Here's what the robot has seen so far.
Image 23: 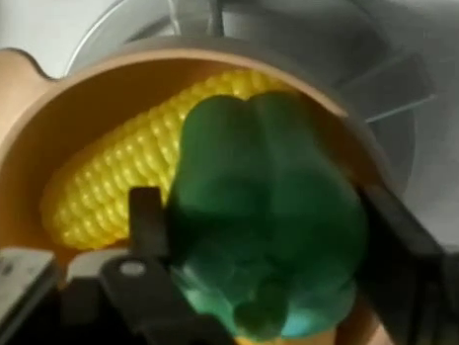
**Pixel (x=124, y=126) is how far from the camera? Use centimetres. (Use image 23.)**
Approximately 22.4cm.

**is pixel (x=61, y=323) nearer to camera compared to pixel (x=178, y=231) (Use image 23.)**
Yes.

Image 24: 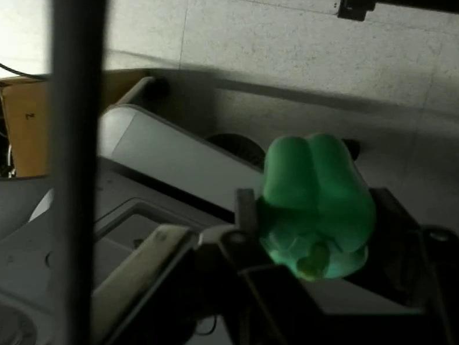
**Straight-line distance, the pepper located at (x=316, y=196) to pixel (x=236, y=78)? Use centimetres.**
Approximately 96.9cm.

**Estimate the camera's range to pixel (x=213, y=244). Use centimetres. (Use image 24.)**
Approximately 13.0cm.

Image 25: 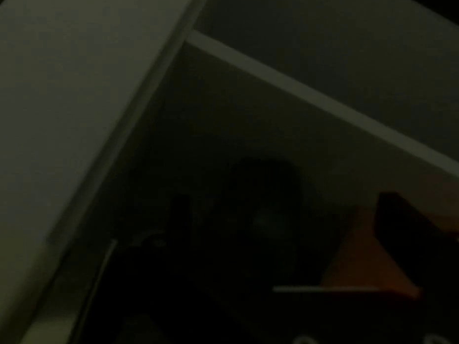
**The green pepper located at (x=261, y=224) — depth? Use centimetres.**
Approximately 16.9cm.

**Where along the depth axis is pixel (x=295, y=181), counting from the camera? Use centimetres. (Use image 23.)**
Approximately 15.6cm.

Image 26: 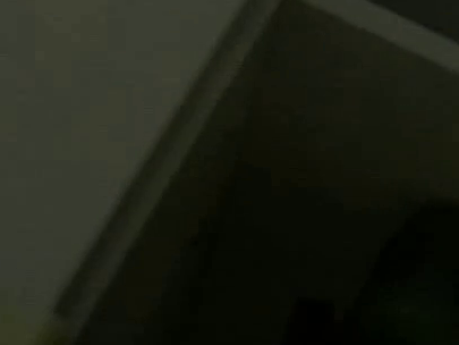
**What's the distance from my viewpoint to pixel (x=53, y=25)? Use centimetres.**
Approximately 17.2cm.

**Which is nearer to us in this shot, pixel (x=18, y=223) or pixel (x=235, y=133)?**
Pixel (x=18, y=223).

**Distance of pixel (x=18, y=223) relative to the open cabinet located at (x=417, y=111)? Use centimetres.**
Approximately 9.9cm.

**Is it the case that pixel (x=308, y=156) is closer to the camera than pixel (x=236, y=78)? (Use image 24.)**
Yes.

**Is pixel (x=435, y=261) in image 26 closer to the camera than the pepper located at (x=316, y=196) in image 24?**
No.

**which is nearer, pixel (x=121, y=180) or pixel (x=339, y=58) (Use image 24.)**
Pixel (x=121, y=180).

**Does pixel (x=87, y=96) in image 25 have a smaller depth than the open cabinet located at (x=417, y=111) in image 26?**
Yes.

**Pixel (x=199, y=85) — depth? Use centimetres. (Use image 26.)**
Approximately 17.4cm.

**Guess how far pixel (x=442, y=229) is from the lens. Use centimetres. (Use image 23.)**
Approximately 28.6cm.

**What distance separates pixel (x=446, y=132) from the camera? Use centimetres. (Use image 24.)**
Approximately 105.0cm.

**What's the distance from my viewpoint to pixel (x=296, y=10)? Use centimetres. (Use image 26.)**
Approximately 19.8cm.

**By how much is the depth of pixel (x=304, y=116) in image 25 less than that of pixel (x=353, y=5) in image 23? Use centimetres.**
7.8cm.

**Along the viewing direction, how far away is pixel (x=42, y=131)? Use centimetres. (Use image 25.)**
Approximately 10.6cm.

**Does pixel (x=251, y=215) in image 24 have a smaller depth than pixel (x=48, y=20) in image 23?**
Yes.

